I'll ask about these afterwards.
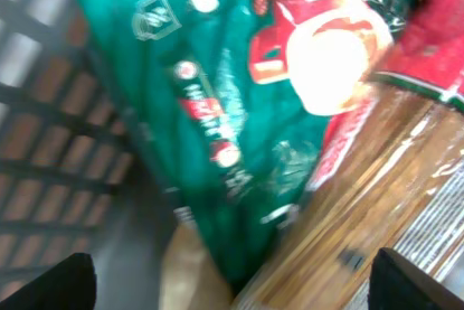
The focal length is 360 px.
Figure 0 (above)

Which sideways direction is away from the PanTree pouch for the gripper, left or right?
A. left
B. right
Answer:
A. left
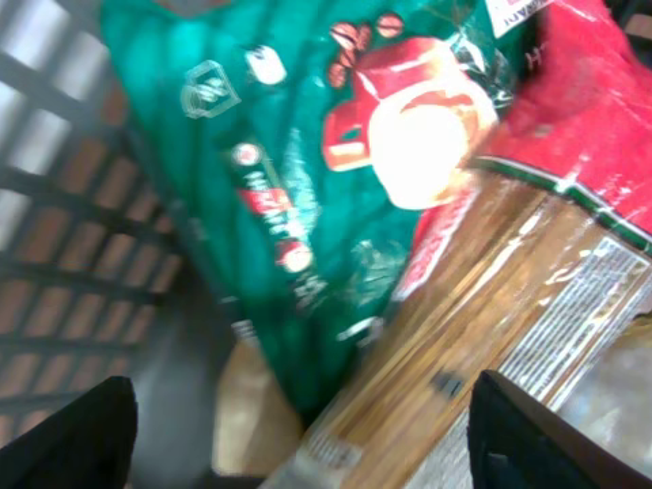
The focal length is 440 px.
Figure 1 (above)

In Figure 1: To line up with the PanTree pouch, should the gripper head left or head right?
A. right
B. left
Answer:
A. right
